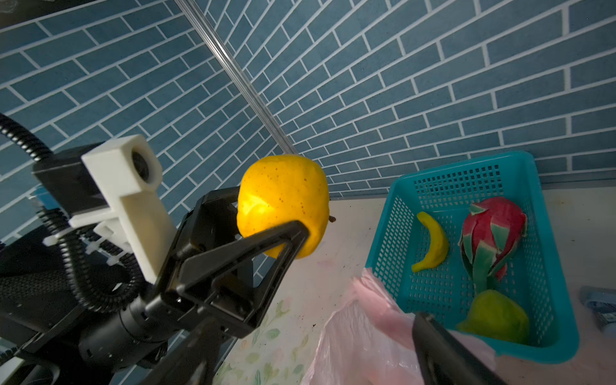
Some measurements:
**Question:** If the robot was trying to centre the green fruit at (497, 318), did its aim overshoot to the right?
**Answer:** No.

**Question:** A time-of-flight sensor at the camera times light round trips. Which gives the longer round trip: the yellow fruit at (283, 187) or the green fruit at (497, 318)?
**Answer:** The green fruit.

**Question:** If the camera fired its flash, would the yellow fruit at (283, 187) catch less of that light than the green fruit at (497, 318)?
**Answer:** No.

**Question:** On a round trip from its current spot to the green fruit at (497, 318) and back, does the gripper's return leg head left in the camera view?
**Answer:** Yes.

